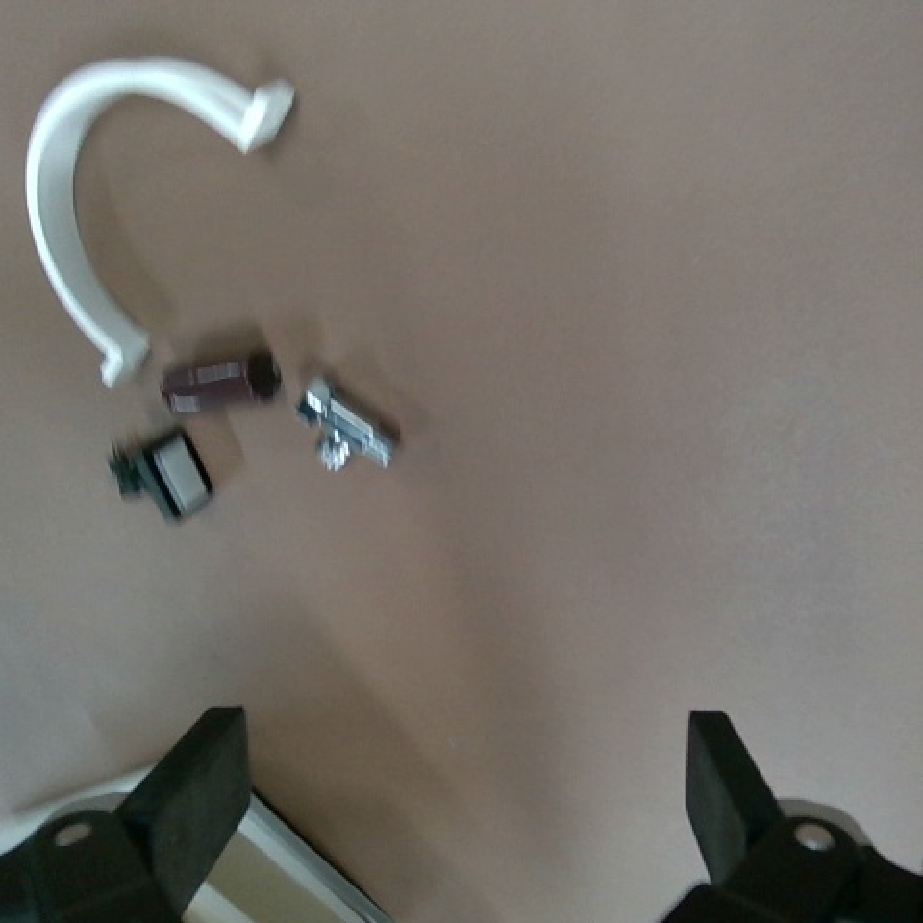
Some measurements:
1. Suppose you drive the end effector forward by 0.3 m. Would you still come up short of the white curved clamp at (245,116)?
No
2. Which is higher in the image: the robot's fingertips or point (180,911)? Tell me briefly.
The robot's fingertips are higher in the image.
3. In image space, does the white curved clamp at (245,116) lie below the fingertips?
No.
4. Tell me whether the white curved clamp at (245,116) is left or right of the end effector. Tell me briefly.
Left for the white curved clamp at (245,116).
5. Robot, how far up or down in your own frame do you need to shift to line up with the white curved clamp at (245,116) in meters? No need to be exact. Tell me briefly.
Offset is 0.21 m up.
